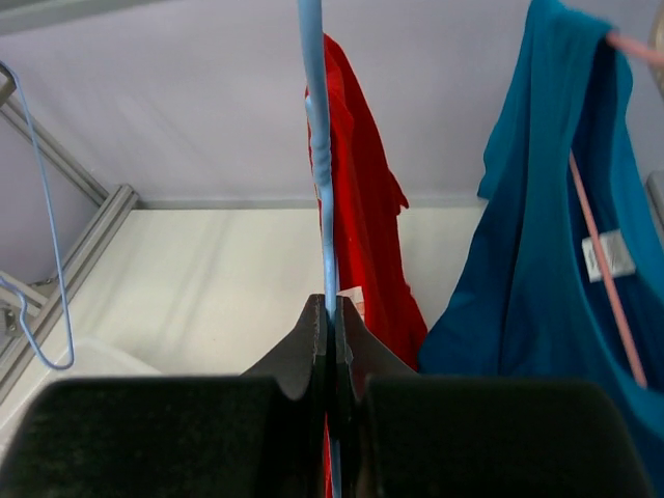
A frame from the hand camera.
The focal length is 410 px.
Find the depth of pixel column 623, row 77. (Unit: m) Number only. 0.211
Find the depth of pixel column 25, row 330. (Unit: m) Number only. 0.685
Find the depth of pixel column 369, row 19. (Unit: m) Number only. 0.485
Find the depth of pixel column 605, row 347. (Unit: m) Number only. 0.228
